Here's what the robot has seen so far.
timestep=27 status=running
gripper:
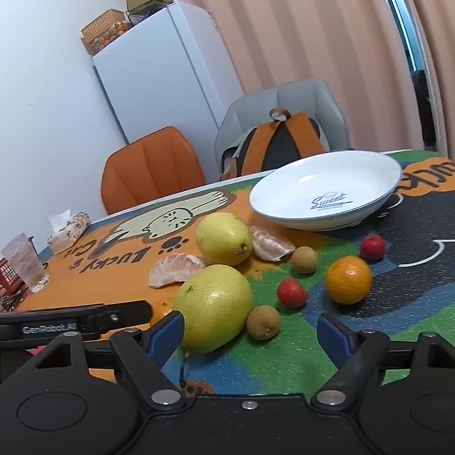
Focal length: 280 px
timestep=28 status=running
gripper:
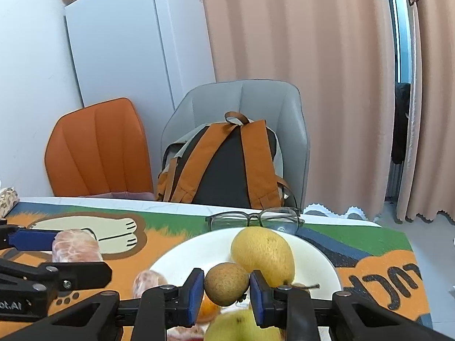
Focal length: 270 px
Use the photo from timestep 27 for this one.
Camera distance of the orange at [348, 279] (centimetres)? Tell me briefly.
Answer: 20.3 centimetres from the camera.
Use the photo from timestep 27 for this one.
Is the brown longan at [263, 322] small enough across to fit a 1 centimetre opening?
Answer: no
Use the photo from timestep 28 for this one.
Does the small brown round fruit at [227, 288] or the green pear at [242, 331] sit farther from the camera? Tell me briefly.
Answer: The green pear is the farther one.
